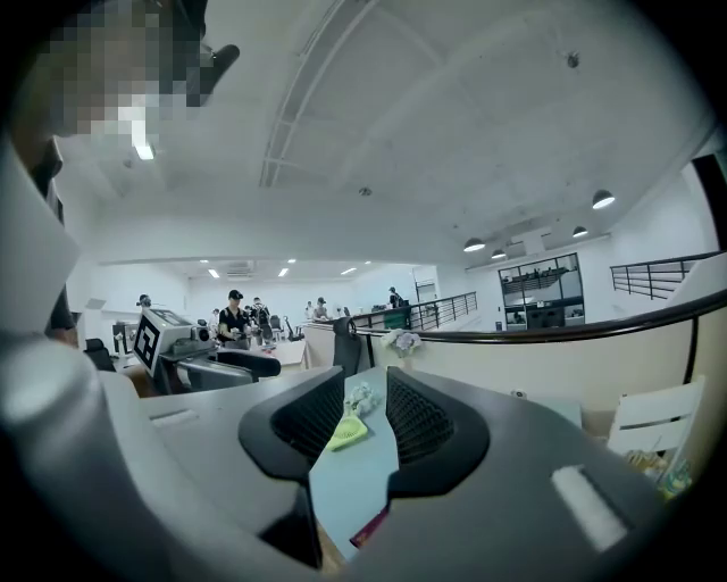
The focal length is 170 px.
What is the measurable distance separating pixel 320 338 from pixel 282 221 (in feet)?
6.470

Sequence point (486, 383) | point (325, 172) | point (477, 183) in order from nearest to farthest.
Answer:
point (486, 383), point (325, 172), point (477, 183)

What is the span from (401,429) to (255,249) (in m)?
2.864

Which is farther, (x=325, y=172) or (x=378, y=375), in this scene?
(x=325, y=172)

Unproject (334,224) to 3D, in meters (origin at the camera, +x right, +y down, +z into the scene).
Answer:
(-0.591, -1.103, 3.130)

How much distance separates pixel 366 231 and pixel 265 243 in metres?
2.007

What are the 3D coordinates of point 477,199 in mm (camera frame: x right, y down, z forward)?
(2799, -2069, 3573)

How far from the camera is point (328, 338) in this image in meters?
1.897

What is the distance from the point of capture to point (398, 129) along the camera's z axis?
1.966 meters

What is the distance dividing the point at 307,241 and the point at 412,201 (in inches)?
102.45

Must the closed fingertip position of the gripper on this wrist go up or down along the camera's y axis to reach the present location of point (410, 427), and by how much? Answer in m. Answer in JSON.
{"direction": "down", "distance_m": 0.022}

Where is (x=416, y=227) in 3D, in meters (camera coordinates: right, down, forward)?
(1.376, -1.476, 4.407)

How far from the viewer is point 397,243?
4.029 m

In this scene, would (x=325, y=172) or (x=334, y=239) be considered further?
(x=334, y=239)

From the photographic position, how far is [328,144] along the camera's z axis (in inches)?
82.52

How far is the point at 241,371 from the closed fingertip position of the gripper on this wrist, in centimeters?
13.0

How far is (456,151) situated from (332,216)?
2560 mm

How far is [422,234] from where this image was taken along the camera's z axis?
453.7 centimetres

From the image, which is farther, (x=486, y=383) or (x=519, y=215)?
(x=519, y=215)

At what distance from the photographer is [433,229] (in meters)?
4.774

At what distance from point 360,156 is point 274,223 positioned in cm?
177.3

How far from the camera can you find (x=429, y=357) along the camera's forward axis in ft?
2.909

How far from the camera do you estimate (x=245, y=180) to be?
7.069 ft

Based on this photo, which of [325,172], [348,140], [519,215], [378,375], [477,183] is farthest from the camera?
[519,215]

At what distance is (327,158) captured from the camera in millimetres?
2349

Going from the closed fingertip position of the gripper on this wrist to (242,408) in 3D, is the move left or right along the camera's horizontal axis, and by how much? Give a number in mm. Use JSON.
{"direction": "left", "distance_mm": 36}

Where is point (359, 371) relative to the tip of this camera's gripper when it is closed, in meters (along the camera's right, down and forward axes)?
(-0.042, 0.671, 1.191)
